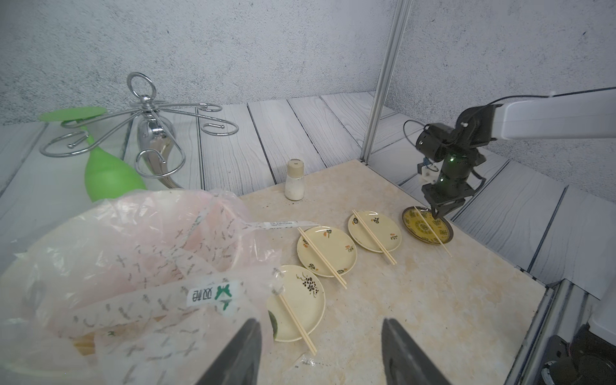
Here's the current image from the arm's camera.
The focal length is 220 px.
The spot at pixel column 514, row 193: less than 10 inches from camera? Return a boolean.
false
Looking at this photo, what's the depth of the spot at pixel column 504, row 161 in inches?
roughly 23.8 inches
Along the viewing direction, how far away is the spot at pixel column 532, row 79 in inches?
roughly 20.2 inches
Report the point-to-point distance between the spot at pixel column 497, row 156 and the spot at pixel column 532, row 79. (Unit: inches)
roughly 7.1 inches
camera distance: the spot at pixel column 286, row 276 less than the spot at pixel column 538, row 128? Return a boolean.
false
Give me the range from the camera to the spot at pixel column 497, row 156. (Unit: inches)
roughly 24.1 inches
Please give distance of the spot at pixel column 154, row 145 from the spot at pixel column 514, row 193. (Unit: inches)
roughly 33.6 inches
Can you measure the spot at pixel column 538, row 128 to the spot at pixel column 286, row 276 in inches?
roughly 19.6 inches
